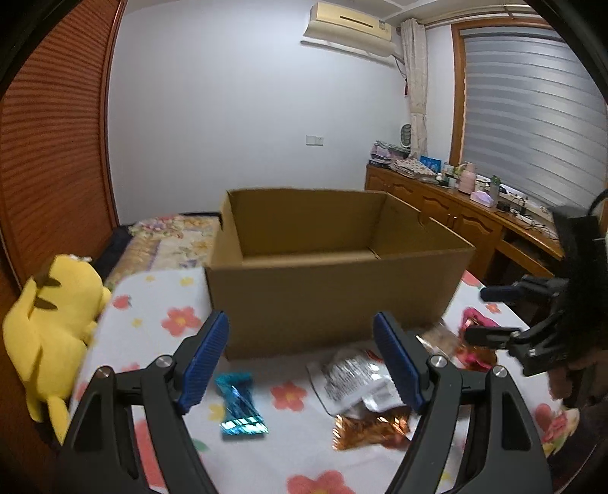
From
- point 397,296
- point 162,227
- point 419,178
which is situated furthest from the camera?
point 419,178

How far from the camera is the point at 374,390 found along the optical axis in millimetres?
181

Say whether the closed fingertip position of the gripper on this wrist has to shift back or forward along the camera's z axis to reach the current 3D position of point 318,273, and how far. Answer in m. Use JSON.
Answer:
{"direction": "forward", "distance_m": 0.057}

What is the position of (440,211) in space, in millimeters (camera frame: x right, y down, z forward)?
(980, -294, 1431)

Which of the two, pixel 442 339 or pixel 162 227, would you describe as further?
pixel 162 227

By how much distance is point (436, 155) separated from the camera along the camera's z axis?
1.765 m

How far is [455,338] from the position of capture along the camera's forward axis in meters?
0.253

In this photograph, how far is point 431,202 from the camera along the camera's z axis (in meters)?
1.501

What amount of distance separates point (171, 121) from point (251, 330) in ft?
6.596

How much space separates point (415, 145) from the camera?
1.800m

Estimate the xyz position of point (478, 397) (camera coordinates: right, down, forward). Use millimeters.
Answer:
(63, 52, 54)

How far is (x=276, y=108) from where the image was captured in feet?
5.651

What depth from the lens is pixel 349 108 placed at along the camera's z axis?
188.1cm

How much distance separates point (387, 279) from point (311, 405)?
0.142m

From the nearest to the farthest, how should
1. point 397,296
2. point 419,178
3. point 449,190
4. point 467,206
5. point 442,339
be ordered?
point 397,296
point 442,339
point 467,206
point 449,190
point 419,178

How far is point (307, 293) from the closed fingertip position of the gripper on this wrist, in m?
0.066

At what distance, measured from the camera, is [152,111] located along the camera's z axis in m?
1.375

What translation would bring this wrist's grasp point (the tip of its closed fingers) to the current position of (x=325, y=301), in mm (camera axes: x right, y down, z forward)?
(21, 10, 77)

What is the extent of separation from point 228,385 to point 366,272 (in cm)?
16.4

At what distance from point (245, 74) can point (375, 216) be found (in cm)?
185.8

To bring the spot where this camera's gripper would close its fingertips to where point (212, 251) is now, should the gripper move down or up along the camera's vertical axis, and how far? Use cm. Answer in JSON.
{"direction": "up", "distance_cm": 3.6}

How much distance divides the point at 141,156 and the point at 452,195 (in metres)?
2.453

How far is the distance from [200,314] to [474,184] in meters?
1.807

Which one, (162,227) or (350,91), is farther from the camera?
(350,91)

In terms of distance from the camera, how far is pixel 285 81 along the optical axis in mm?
1615

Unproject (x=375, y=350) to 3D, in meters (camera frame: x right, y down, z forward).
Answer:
(0.087, 0.116, 0.251)

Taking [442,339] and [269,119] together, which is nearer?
[442,339]
